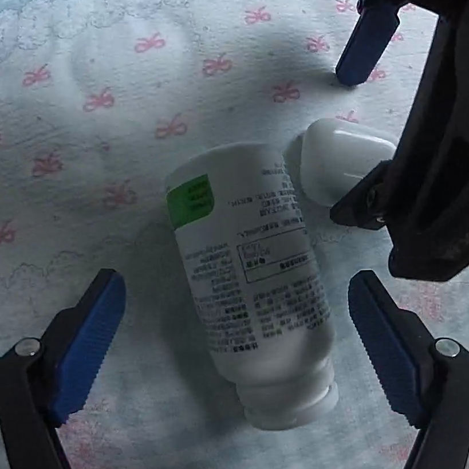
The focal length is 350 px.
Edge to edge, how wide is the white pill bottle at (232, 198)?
1.8 inches, roughly.
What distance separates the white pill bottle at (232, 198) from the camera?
4.5 inches, roughly.
